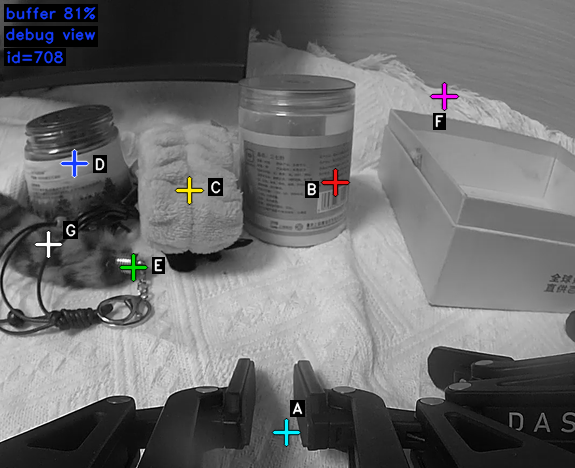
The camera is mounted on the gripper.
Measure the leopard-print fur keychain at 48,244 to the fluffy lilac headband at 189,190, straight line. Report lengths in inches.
3.8 in
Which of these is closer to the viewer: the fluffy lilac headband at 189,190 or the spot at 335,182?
The fluffy lilac headband at 189,190
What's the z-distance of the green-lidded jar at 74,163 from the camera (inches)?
9.4 in
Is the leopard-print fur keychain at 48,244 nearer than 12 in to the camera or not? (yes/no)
Yes
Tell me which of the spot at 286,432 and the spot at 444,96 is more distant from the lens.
The spot at 444,96
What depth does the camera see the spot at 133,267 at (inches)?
8.5 in
